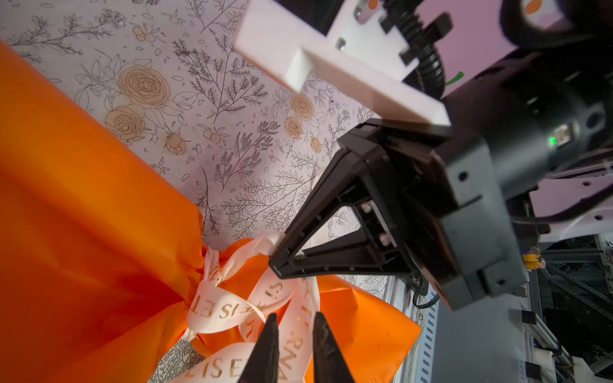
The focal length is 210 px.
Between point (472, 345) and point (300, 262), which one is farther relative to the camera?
point (472, 345)

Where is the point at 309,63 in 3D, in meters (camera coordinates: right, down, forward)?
(0.005, -0.049, 0.081)

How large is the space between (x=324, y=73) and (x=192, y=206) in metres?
0.126

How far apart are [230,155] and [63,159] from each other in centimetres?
13.6

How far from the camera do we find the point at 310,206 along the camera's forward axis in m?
0.117

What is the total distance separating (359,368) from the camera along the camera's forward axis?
7.10 inches

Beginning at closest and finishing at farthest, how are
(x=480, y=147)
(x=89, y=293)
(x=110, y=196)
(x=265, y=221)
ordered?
1. (x=480, y=147)
2. (x=110, y=196)
3. (x=89, y=293)
4. (x=265, y=221)

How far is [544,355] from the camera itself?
576mm

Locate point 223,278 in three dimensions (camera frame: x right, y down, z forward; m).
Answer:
(-0.050, 0.049, 0.145)

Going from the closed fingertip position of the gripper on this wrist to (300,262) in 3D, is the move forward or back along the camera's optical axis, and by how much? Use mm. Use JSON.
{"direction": "forward", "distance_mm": 37}

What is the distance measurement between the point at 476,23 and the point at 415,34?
480mm

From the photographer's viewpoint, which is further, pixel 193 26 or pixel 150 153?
pixel 193 26

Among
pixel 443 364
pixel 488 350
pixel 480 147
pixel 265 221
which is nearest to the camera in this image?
pixel 480 147

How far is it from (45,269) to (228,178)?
137mm

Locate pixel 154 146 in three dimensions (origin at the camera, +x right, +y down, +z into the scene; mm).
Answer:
(-128, -46, 192)

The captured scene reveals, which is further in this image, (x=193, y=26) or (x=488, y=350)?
(x=488, y=350)

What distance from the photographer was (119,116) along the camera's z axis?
18.3cm

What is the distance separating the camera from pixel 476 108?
91 mm

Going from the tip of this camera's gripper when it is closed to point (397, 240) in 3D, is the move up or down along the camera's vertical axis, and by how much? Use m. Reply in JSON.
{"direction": "up", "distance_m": 0.033}

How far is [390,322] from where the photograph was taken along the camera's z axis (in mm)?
179

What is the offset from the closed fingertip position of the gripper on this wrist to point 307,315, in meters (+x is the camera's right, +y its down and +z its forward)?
(0.007, 0.012, 0.031)

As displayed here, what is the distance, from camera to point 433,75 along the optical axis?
0.083 metres

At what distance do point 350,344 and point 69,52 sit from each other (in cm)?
31.8

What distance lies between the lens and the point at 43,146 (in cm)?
9.8

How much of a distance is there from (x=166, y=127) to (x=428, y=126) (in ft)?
0.701

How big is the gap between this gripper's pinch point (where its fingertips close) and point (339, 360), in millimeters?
32

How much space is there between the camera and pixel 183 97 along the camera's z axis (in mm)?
215
